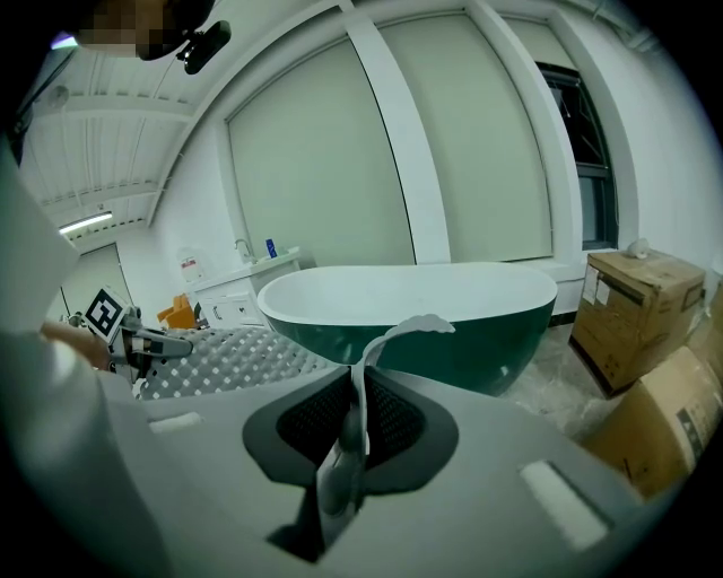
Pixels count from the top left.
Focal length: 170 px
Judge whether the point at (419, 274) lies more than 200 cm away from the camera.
No

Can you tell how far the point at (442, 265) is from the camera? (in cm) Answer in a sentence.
The estimated depth of the point at (442, 265) from the camera is 86.9 cm.

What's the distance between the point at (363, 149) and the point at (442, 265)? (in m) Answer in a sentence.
The point at (363, 149) and the point at (442, 265) sit about 0.902 m from each other.

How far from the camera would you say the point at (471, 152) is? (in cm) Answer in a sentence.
Measured from the camera, the point at (471, 152) is 75.3 cm away.

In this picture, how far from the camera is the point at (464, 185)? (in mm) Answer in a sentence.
Relative to the camera, the point at (464, 185) sits at a depth of 840 mm.

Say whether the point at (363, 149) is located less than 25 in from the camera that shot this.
No

